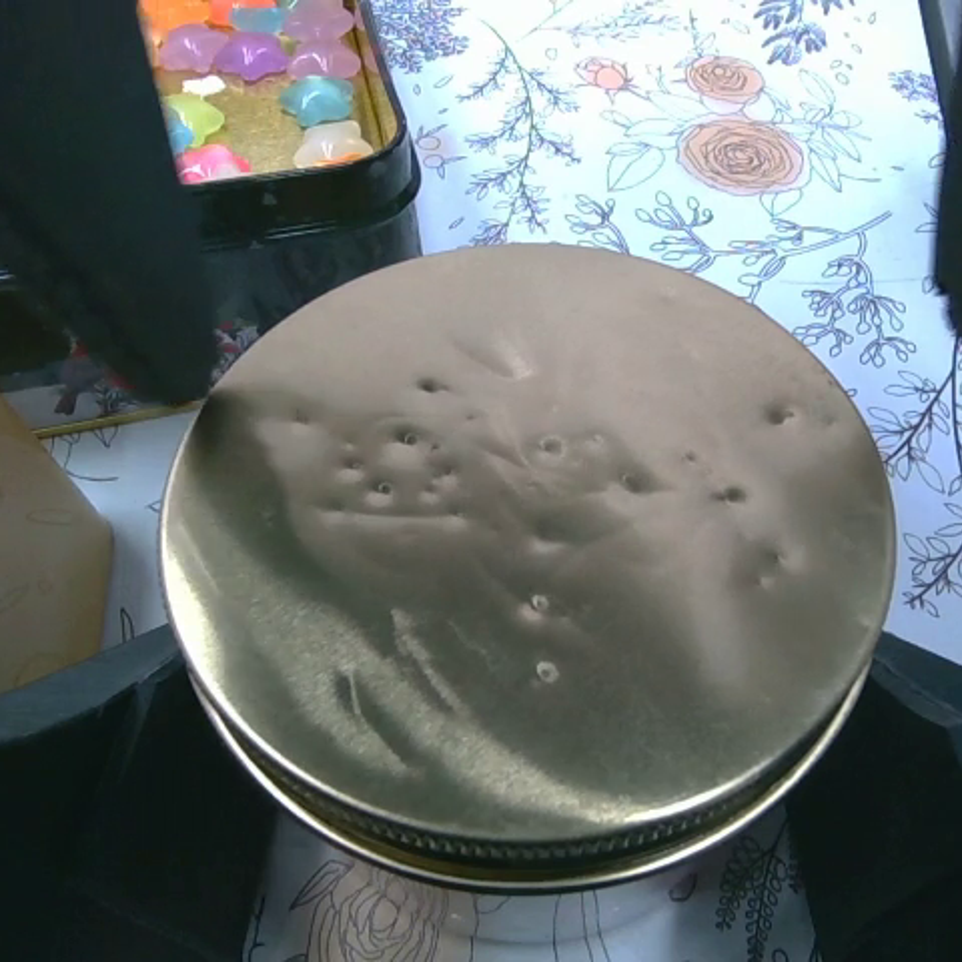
At what distance from the camera does the dimpled gold lid appear? Answer in a sentence.
Answer: The distance between the lens and the dimpled gold lid is 0.083m.
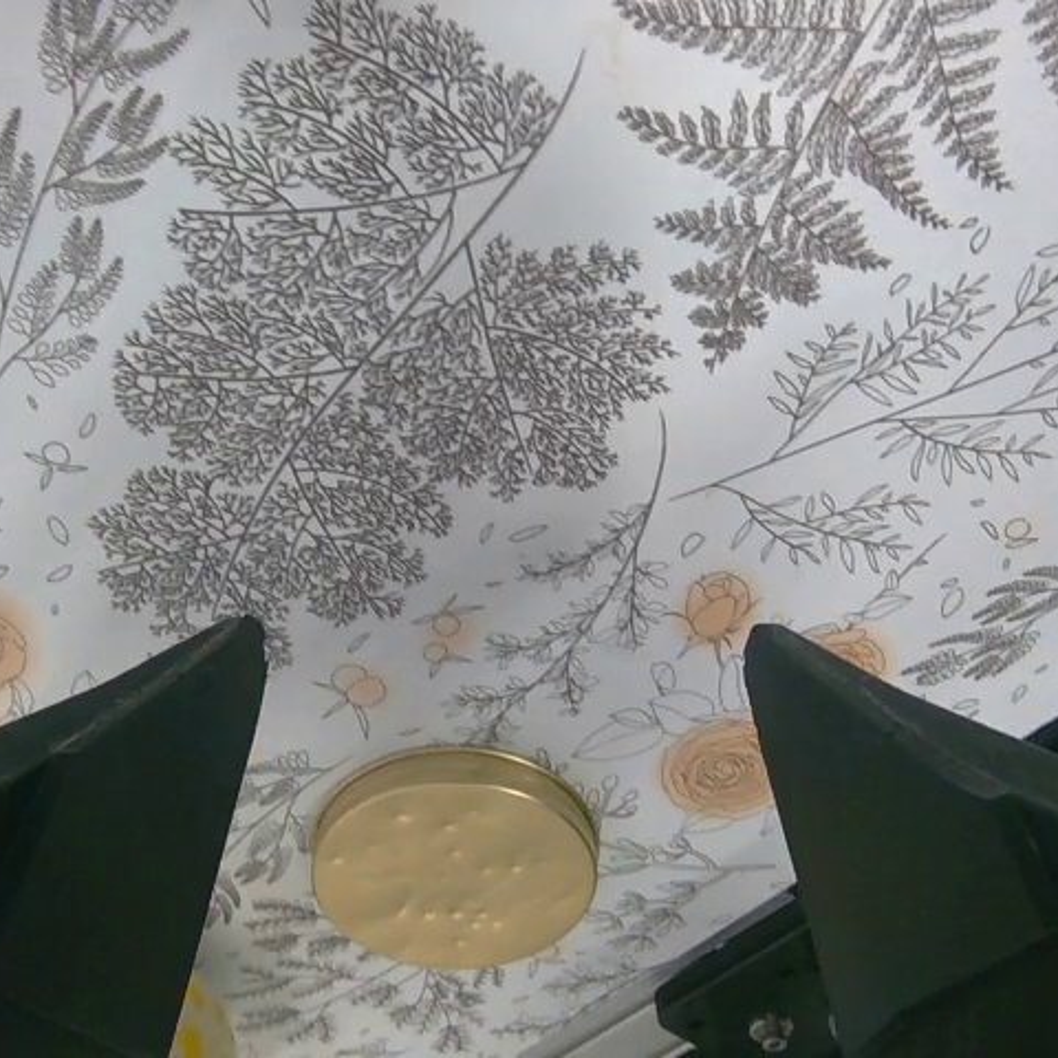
At what distance from the camera does the gold lid appear? Answer in a sentence.
Answer: The distance between the lens and the gold lid is 0.241m.
